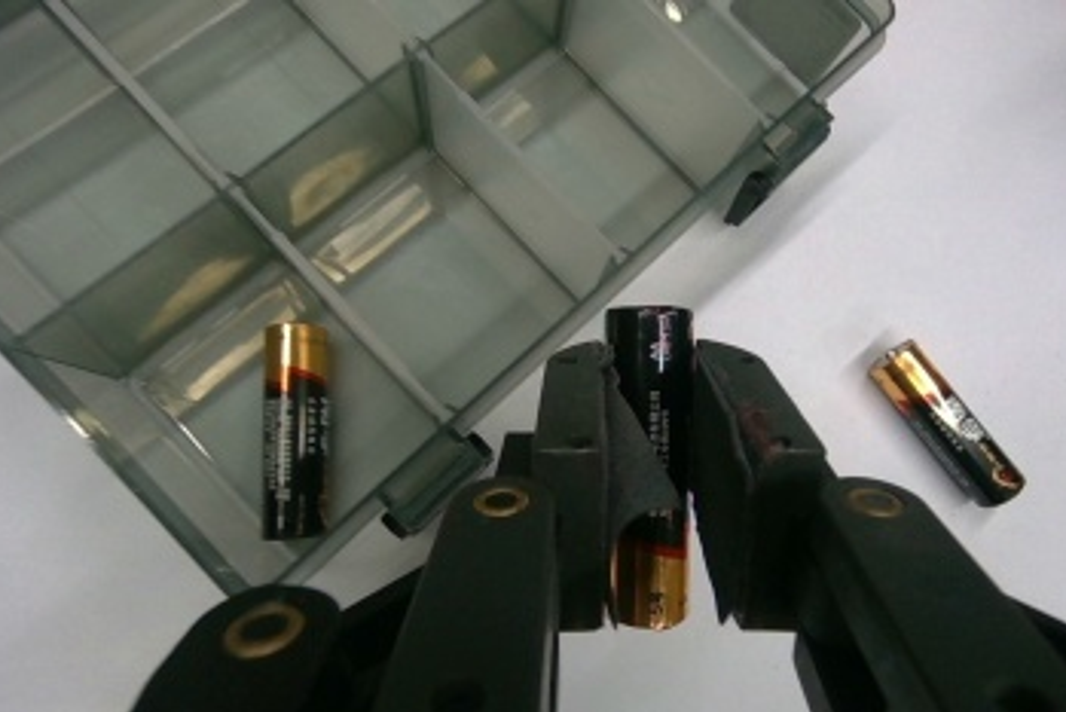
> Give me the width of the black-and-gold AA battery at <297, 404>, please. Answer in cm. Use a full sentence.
The black-and-gold AA battery at <297, 404> is approximately 1.4 centimetres in width.
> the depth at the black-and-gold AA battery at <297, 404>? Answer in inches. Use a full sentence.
In this image, the depth of the black-and-gold AA battery at <297, 404> is roughly 5.9 inches.
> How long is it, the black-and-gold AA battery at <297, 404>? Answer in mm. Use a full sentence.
At its longest, the black-and-gold AA battery at <297, 404> measures roughly 48 millimetres.
